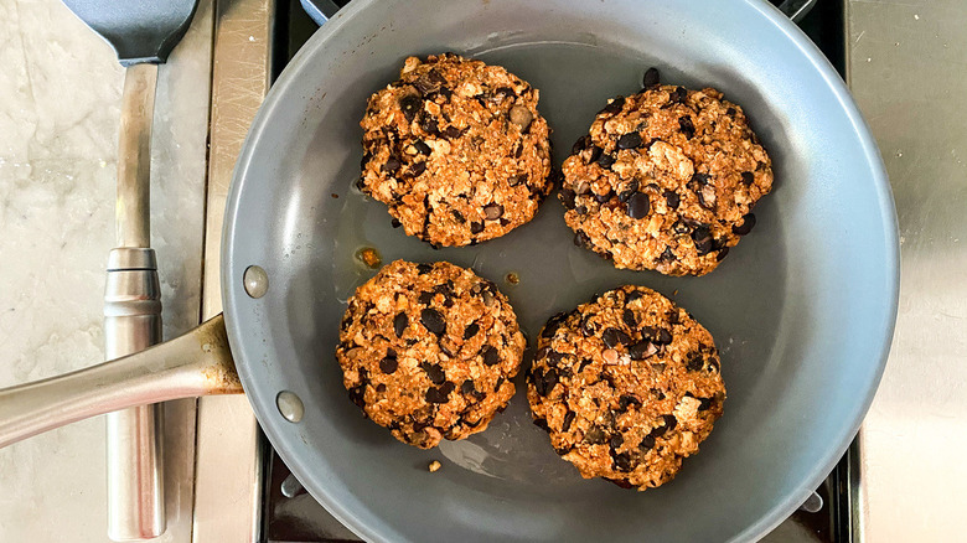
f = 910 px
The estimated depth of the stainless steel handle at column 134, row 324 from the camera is 42.3 centimeters.
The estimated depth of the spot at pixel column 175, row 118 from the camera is 45.9 centimeters.
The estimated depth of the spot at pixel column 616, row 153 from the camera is 41.1 centimeters.
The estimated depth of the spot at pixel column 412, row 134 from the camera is 40.8 centimeters.
